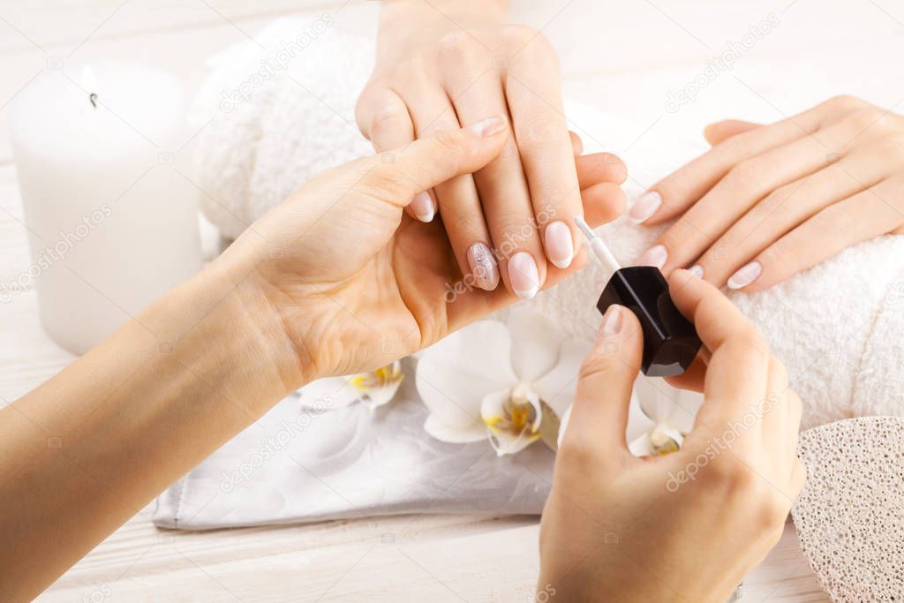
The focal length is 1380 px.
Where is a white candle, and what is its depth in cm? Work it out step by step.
Location: (101, 196)
Edge pixels: (92, 345), (103, 66)
Span in pixels = √((103 − 92)² + (345 − 66)²) = 279 px
Actual span ≈ 11.2 cm
Depth = focal length × actual span ÷ span in pixels = 1380 × 11.2 ÷ 279 = 55.4 cm
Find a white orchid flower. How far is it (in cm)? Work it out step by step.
Location: (500, 381)
Edge pixels: (424, 403), (589, 350)
Span in pixels = √((589 − 424)² + (403 − 350)²) = 173 px
Actual span ≈ 6.9 cm
Depth = focal length × actual span ÷ span in pixels = 1380 × 6.9 ÷ 173 = 55.0 cm
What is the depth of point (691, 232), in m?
0.54
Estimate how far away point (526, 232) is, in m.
0.51
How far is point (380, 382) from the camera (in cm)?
56.3
